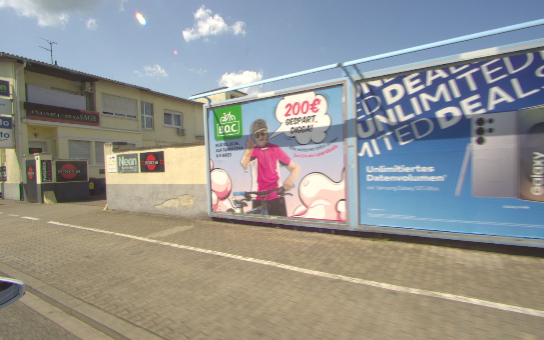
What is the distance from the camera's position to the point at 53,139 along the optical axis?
16.6 meters

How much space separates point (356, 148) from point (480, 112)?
6.31 feet

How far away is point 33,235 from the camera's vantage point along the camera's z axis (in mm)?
6601

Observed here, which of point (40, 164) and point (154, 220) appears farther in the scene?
point (40, 164)

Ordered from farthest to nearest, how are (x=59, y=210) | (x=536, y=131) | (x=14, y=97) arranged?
1. (x=14, y=97)
2. (x=59, y=210)
3. (x=536, y=131)

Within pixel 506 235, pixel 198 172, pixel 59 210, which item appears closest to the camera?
pixel 506 235

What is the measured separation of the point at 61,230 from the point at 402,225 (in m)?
7.81

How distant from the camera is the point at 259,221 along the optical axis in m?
6.46

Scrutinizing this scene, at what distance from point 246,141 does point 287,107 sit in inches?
50.7

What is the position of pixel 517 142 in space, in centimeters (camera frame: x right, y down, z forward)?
(359, -47, 407)

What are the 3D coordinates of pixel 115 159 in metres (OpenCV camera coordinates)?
(-5.46, -0.52, 9.68)

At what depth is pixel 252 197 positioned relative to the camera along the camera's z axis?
6.62 m

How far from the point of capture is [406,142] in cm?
482

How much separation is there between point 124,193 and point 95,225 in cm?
234

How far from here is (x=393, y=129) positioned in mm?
4908

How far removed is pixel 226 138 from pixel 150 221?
3.07m

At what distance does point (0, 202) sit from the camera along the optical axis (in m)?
13.8

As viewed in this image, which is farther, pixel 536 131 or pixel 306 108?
pixel 306 108

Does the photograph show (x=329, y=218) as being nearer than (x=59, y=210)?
Yes

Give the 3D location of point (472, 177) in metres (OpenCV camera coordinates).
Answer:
(3.14, 0.03, 4.37)

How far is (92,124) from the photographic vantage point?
17.5m

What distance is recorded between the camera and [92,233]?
651cm

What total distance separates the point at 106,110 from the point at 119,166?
11267mm
